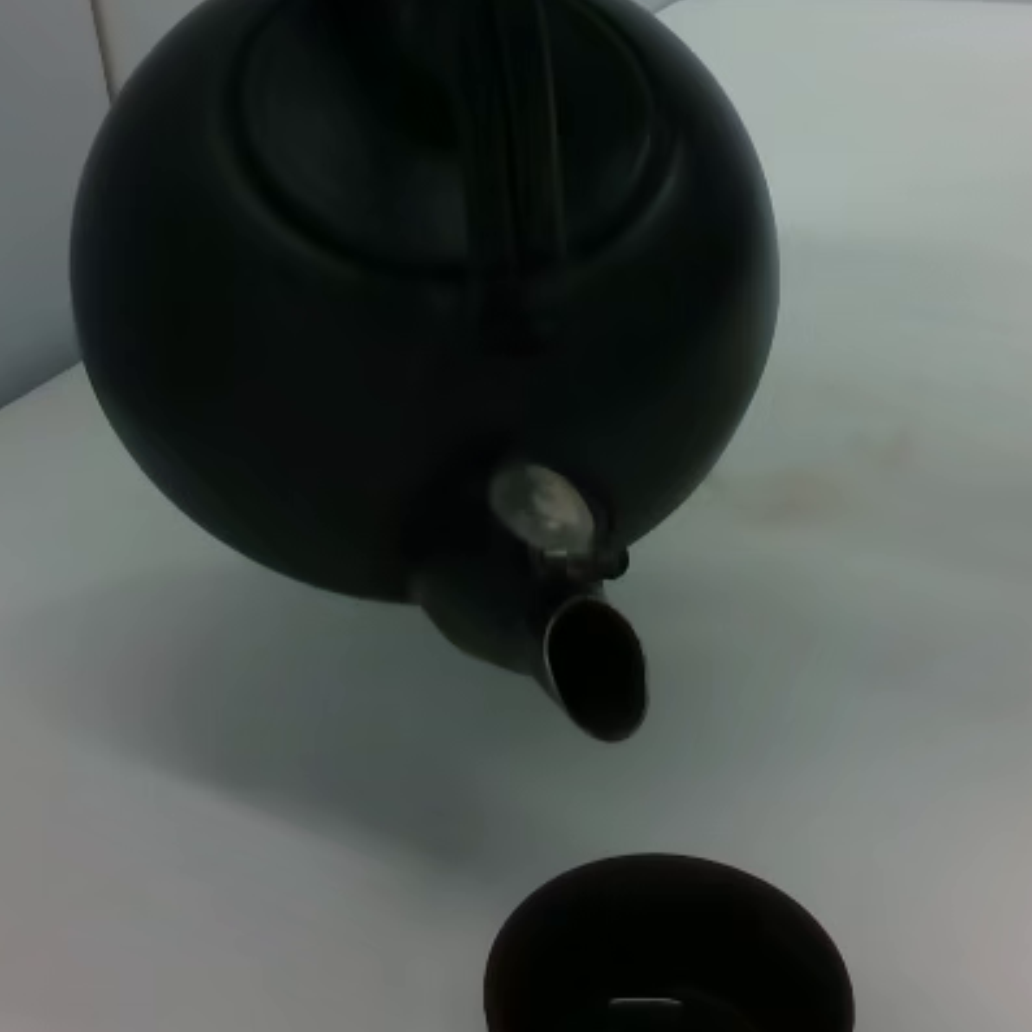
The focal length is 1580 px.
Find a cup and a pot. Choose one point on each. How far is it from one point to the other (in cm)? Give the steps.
Cup: pixel (669, 973), depth: about 25.3 cm
Pot: pixel (427, 297), depth: about 22.6 cm
Offset across the image: about 11.2 cm
Depth offset = 25.3 - 22.6 = 2.7 cm
Distance = sqrt(offset across the image^2 + depth offset^2) = sqrt(11.2^2 + 2.7^2) = 11.5 cm
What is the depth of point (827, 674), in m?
0.323
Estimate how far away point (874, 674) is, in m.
0.321
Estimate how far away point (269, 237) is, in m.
0.232
